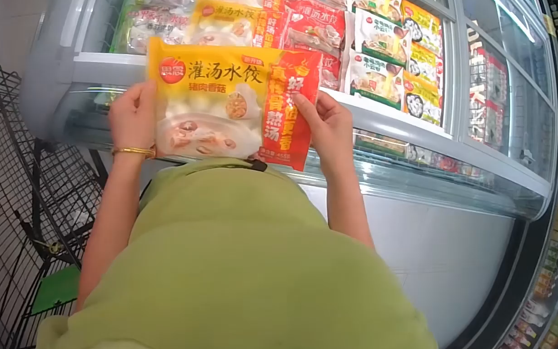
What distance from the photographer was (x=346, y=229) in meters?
0.373

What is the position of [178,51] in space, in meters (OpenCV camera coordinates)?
(-0.127, -0.164, 0.324)

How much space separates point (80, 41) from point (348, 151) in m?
0.461

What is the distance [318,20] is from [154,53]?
0.665 metres

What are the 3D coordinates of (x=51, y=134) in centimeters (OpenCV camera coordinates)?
(-41.8, -7.8, 38.6)

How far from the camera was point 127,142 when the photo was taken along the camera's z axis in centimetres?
30.9

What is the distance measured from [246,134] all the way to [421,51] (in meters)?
0.942

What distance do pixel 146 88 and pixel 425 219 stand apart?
5.861 feet

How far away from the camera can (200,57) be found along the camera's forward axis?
332 mm

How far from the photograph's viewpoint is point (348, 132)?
1.197ft

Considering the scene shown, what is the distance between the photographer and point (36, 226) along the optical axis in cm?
74.6

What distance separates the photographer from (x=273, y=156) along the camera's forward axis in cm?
41.0

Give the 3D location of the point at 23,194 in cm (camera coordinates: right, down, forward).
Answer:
(-91.2, 7.8, 68.6)

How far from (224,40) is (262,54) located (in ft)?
1.058

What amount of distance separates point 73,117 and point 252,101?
41.7 cm

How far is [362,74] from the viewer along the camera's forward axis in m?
0.805

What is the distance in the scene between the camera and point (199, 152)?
40.2 centimetres

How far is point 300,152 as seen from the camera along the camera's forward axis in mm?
416
